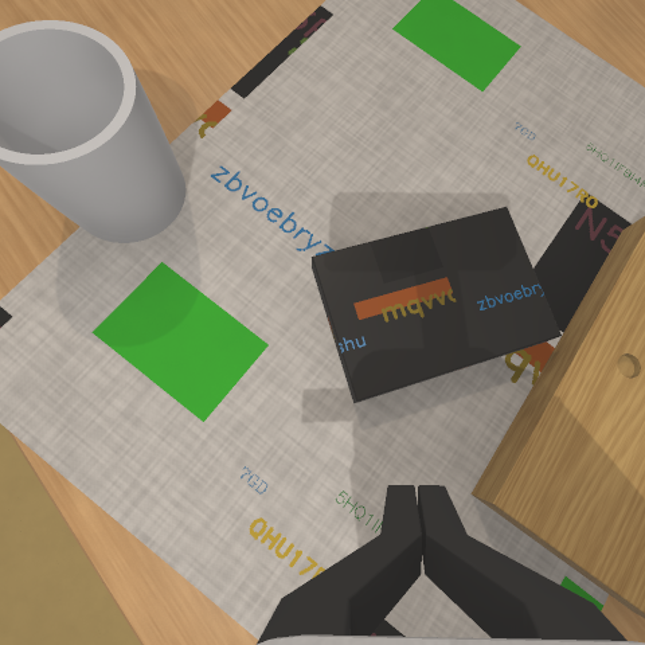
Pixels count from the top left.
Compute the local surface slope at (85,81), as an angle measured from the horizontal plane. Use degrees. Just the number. 89
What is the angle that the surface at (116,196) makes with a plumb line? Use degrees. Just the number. 2
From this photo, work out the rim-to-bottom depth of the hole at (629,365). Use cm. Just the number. 0.5
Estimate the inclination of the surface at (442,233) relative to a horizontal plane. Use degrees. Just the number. 0
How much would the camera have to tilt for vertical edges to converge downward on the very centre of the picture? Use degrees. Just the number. 14
